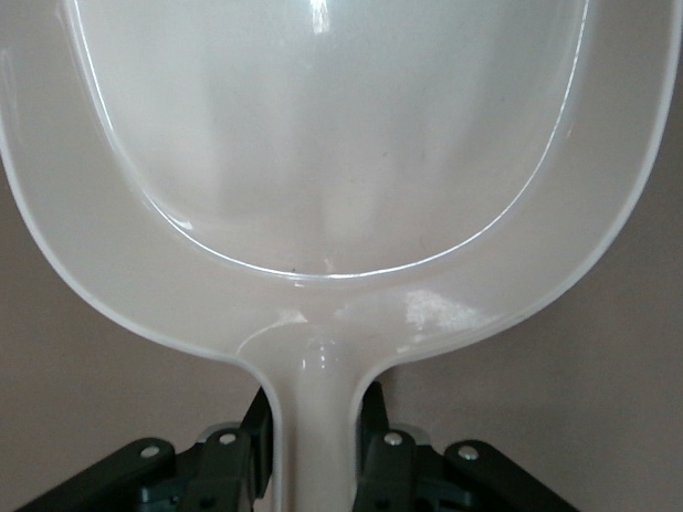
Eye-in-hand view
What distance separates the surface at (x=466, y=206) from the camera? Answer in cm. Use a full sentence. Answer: Relative to the camera, the surface at (x=466, y=206) sits at a depth of 18.1 cm.
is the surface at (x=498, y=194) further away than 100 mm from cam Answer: yes
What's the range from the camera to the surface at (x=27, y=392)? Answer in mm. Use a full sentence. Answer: The surface at (x=27, y=392) is at a depth of 229 mm.
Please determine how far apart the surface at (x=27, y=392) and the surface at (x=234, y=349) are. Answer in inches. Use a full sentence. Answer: The surface at (x=234, y=349) lies at a distance from the surface at (x=27, y=392) of about 6.3 in.
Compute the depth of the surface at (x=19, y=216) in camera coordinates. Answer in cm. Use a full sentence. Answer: Relative to the camera, the surface at (x=19, y=216) sits at a depth of 20.7 cm.
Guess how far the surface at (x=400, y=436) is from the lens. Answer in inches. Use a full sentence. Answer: The z-distance from the camera to the surface at (x=400, y=436) is 4.6 in.
